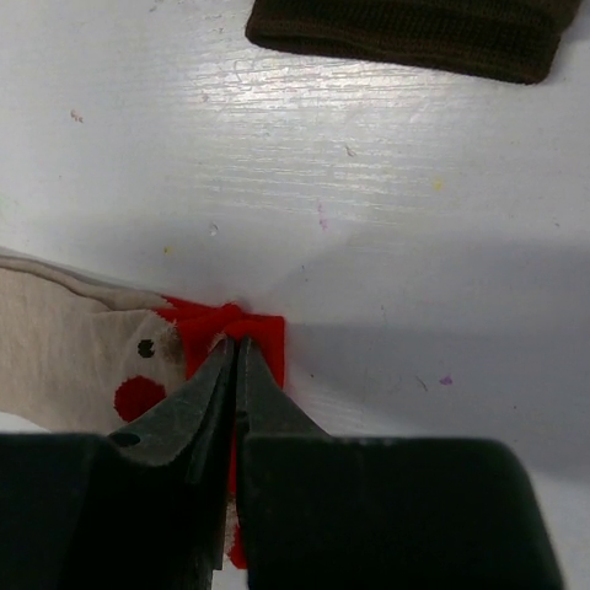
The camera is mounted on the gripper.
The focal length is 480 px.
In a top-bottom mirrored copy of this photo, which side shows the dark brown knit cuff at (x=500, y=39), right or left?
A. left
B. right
B
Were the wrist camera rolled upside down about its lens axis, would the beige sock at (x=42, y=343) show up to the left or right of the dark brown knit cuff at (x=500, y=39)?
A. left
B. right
B
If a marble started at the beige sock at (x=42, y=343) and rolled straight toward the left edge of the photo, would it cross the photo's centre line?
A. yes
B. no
B
